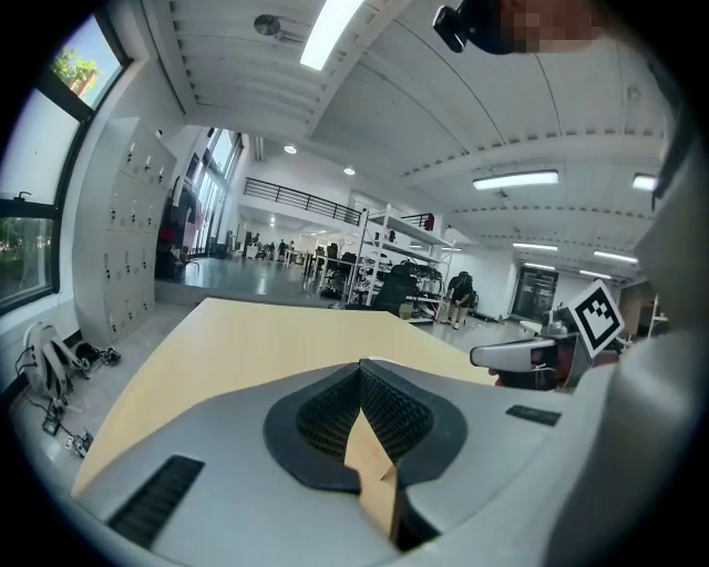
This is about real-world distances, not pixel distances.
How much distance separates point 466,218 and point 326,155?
3.631m

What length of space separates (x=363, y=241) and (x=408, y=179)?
144.6 cm

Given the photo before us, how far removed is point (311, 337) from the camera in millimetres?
538

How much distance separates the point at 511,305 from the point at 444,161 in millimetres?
6374

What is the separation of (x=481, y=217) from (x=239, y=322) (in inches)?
186.00

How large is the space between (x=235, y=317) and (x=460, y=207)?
4.365 m

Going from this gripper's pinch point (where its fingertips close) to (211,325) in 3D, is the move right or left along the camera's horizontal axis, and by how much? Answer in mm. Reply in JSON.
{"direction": "left", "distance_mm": 451}

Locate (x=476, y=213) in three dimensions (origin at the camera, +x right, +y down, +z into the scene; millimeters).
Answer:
(2812, -1631, 3229)

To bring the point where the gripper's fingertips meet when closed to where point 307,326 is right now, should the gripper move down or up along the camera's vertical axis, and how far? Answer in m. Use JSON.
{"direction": "down", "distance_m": 0.111}

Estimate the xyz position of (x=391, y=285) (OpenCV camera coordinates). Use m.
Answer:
(0.452, 0.027, 2.088)

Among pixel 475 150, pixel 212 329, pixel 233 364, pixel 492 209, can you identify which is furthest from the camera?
pixel 492 209

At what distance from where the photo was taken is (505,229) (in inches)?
137.11

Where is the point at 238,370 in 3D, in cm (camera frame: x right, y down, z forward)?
(-24.9, 18.6, 28.8)

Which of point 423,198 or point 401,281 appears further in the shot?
point 423,198

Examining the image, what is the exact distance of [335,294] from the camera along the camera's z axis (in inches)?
114.48

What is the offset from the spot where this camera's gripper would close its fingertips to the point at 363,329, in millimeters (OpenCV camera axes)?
(26, 148, 597)

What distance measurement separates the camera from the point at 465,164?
176.2cm

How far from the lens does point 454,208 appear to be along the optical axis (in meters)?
3.444

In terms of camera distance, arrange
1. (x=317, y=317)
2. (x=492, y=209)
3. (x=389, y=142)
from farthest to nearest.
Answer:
(x=492, y=209) > (x=389, y=142) > (x=317, y=317)

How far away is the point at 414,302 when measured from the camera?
310.2 cm

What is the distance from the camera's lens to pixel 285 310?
70.9cm

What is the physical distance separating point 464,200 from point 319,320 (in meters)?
3.825

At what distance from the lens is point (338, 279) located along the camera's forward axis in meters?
4.798

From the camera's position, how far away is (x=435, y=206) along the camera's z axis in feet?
11.166

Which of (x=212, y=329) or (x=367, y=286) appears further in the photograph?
(x=367, y=286)

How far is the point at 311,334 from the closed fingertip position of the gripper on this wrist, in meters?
0.486
